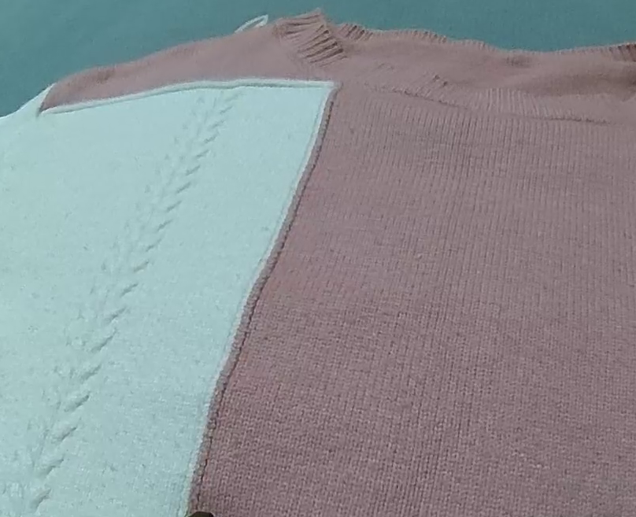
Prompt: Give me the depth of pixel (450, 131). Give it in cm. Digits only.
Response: 22.6

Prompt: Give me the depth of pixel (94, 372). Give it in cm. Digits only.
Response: 16.7

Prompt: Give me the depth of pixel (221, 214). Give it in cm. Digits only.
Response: 20.6

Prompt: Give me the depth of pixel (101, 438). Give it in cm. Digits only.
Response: 15.1

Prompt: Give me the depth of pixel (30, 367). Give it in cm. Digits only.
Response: 17.2

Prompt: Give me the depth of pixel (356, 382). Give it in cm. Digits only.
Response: 15.3

